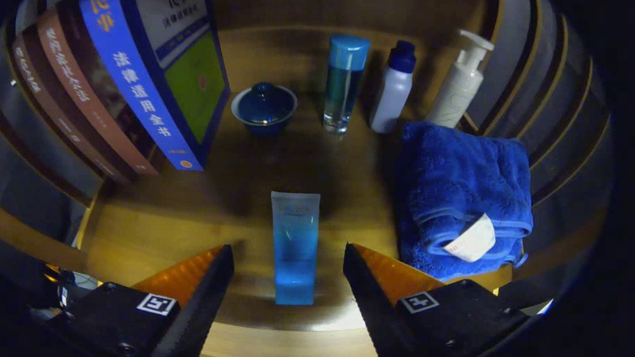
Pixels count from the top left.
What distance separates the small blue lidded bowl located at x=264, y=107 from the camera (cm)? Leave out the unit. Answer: 23.0
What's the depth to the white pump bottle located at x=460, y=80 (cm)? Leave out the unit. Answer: 20.4
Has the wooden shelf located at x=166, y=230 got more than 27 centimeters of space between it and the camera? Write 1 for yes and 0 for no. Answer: 0
